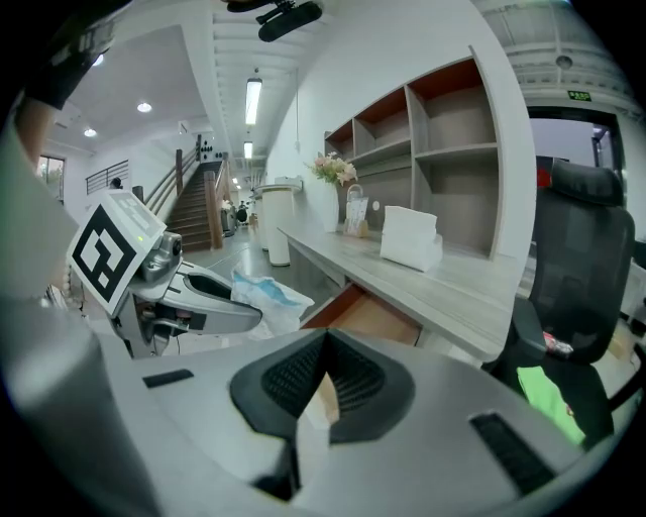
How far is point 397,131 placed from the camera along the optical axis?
522 mm

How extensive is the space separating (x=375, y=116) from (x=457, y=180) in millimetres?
471

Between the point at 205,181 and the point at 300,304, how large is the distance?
2.966 metres

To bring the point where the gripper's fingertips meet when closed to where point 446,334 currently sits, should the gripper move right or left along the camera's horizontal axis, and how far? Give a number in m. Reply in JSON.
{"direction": "right", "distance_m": 0.119}

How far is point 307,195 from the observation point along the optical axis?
1.576 m

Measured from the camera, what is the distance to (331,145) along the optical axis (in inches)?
33.64

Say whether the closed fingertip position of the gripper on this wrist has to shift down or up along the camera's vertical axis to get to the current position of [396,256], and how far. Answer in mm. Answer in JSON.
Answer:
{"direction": "up", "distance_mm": 49}

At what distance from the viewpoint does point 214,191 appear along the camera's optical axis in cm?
210.7

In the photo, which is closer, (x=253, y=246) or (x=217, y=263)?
(x=217, y=263)

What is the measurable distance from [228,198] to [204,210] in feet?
3.089

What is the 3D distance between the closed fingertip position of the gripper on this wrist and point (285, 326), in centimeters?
7.8

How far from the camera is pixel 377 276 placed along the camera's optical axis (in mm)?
229

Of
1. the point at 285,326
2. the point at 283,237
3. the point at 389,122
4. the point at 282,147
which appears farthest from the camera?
the point at 282,147

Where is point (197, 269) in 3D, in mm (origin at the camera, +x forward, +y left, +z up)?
(150, 155, -17)

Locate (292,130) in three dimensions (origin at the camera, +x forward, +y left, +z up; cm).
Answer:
(173.7, 47.8, 170.7)

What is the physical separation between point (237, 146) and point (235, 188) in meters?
1.314

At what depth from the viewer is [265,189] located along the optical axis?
48.61 inches

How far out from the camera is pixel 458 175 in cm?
37.0

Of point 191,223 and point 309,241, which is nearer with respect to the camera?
point 309,241

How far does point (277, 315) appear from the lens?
0.160 meters

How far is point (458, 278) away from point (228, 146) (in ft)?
17.415

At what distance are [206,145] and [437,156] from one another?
778.5 centimetres

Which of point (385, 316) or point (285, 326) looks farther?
point (385, 316)

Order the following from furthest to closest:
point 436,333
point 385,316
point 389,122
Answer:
point 389,122 > point 385,316 > point 436,333

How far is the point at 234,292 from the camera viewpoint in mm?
151

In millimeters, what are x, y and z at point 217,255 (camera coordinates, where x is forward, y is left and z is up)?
(1983, 1623, -20)

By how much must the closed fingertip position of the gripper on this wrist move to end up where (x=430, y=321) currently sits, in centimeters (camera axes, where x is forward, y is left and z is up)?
(2.1, -11.0, -1.3)
